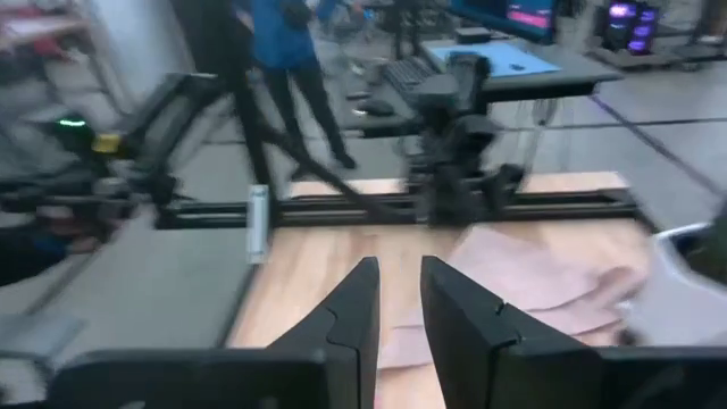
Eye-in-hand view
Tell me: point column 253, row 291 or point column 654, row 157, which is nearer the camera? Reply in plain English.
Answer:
The nearer to the camera, of point column 253, row 291 and point column 654, row 157, is point column 253, row 291.
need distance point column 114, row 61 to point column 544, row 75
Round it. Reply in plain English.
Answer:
Measured point to point, point column 114, row 61 and point column 544, row 75 are 400 centimeters apart.
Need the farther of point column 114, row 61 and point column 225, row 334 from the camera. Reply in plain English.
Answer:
Between point column 114, row 61 and point column 225, row 334, the object deeper in the scene is point column 114, row 61.
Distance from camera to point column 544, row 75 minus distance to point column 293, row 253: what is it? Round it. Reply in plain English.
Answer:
The additional distance from the camera to point column 544, row 75, beyond point column 293, row 253, is 34 centimeters.
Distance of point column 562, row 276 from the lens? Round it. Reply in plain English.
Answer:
Seen from the camera, point column 562, row 276 lies at a depth of 60 centimeters.
